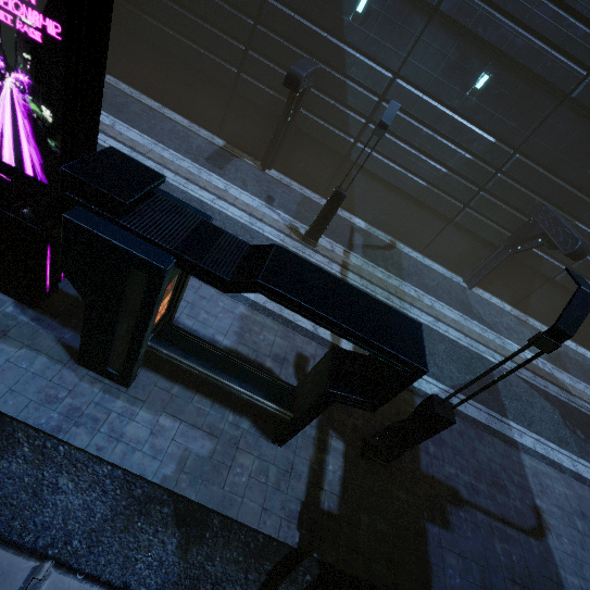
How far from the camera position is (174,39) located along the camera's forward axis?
14.5 m

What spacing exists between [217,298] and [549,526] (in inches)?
427

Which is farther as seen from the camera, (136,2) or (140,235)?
(136,2)

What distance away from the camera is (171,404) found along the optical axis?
23.2 ft

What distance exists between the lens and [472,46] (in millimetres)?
13134

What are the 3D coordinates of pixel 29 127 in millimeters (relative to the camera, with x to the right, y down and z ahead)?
(-3823, -2410, 4774)

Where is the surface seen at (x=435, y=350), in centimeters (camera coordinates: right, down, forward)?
(507, 200, 1298)

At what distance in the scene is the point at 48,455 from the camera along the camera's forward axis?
586 cm

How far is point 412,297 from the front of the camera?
1487 centimetres

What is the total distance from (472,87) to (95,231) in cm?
1534

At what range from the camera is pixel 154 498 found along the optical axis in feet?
20.1

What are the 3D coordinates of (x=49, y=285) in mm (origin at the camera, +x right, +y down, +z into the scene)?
(-4906, -198, 6715)

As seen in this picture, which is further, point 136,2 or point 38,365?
point 136,2

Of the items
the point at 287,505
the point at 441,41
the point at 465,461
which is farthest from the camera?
the point at 441,41

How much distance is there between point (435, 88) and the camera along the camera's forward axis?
1413 centimetres

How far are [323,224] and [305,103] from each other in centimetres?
606

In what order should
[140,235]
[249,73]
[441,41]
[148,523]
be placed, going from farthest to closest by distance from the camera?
1. [249,73]
2. [441,41]
3. [148,523]
4. [140,235]

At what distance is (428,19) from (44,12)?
13.8 m

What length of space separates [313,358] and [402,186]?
10.6 m

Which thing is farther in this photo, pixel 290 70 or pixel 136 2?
pixel 136 2

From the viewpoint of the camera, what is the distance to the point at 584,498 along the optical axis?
11.3m

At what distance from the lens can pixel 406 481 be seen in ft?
28.1

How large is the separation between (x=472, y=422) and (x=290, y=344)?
637 centimetres
